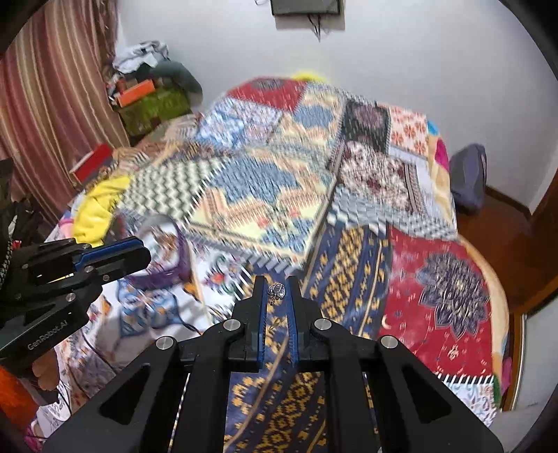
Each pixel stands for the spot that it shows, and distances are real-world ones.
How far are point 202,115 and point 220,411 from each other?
1.12 meters

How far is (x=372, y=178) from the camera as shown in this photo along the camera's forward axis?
44.5cm

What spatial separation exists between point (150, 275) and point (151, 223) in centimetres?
8.0

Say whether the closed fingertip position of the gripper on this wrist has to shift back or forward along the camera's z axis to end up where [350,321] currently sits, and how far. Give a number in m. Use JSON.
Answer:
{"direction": "forward", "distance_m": 0.063}

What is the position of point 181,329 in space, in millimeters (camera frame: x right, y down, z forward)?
(-97, 106, 198)

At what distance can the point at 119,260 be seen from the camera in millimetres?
119

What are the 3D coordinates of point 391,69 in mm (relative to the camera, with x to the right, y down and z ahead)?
(695, -933, 839)

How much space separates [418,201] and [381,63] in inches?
41.84

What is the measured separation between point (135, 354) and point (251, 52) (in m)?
1.59

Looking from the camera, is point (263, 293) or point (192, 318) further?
point (192, 318)

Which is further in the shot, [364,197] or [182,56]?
[182,56]

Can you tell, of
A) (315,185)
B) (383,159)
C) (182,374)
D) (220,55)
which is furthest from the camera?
(220,55)

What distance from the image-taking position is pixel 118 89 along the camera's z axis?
1088mm

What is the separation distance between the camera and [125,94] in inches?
40.11

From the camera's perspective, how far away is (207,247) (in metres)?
0.26

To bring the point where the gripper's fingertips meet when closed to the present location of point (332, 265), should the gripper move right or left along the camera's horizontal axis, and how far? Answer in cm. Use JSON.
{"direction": "right", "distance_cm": 6.2}

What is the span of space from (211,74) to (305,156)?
4.657 ft

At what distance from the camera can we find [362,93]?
105.4 cm

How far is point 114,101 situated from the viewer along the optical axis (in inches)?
44.22

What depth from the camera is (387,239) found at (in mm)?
231

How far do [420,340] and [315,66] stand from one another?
1.43 metres

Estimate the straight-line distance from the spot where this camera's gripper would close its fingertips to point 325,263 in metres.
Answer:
0.11

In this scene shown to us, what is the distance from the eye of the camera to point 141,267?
0.13 m

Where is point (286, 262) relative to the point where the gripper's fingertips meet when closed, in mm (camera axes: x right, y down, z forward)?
(14, -3, 96)

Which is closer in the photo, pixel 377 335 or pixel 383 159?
pixel 377 335

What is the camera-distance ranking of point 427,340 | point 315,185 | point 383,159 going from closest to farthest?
point 427,340 < point 315,185 < point 383,159

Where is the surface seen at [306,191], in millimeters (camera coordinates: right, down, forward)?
(48, -53, 292)
